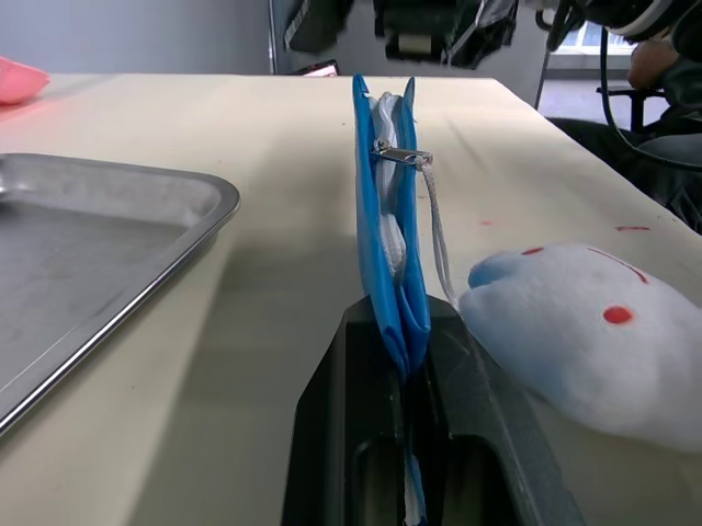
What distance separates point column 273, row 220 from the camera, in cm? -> 26.8
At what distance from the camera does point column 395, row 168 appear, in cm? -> 10.1
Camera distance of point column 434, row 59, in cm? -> 22.3
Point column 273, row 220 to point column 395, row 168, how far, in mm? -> 177
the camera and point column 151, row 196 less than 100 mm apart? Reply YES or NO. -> NO.
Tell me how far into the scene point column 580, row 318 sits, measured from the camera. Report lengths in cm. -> 12.4
